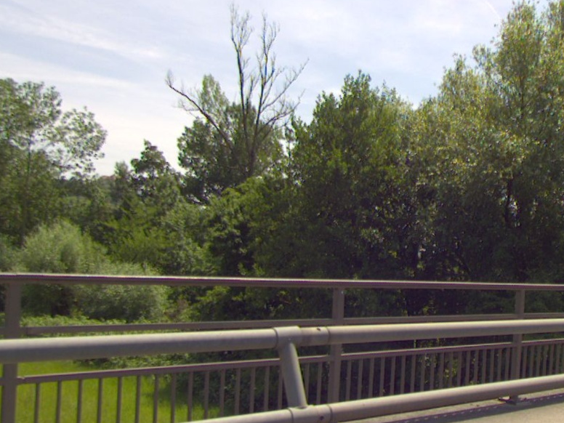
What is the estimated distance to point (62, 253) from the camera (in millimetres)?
49422

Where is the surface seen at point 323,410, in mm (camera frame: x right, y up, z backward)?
(1437, -6666, -24659)

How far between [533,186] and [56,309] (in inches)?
1366

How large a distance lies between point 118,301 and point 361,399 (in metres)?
24.4

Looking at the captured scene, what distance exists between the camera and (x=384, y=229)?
85.5ft

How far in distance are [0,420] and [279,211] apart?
11389mm

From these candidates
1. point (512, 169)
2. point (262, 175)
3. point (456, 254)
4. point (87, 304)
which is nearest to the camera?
point (512, 169)

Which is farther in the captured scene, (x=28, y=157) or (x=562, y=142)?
(x=28, y=157)

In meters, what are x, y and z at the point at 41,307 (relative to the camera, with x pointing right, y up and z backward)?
(-15.42, -6.08, -48.41)

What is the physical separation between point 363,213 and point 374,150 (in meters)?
2.23

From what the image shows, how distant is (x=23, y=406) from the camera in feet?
84.6

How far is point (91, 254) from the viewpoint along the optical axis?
51.4 m

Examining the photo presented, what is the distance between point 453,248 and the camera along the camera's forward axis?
25.9 metres

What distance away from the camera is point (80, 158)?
2494 inches

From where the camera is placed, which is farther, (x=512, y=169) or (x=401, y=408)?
(x=401, y=408)

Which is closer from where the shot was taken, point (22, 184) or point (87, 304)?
point (87, 304)

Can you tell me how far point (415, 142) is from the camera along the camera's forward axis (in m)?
26.4

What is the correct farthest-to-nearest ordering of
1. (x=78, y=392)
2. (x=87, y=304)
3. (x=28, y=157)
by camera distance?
(x=28, y=157), (x=87, y=304), (x=78, y=392)

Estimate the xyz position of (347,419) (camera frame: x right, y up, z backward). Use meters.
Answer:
(2.42, -7.34, -25.88)

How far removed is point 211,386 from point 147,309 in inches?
641

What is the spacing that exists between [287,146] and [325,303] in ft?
20.2

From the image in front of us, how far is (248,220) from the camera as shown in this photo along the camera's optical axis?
32027 millimetres

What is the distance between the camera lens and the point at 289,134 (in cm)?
2715
